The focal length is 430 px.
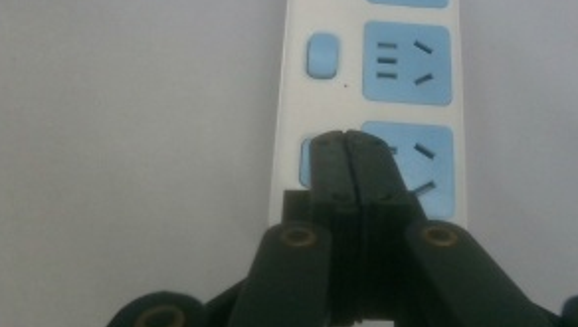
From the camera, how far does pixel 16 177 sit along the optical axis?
0.185 metres

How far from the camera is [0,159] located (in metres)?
0.187

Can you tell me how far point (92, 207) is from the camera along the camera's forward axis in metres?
0.183

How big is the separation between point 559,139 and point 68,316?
0.219 metres

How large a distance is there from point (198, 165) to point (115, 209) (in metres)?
0.038

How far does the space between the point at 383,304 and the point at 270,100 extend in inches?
4.97

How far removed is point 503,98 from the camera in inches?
7.57

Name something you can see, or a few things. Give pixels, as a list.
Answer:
- small blue switches [307,159]

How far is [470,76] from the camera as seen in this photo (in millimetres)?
194

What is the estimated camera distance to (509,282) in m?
0.062

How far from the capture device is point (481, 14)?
20.1 cm

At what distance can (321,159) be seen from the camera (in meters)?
0.101

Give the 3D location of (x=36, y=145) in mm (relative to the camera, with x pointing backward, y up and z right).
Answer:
(-188, 8, -108)

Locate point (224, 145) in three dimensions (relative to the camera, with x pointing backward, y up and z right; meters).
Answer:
(-0.188, 0.008, -0.028)

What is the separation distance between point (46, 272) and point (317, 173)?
0.457 feet
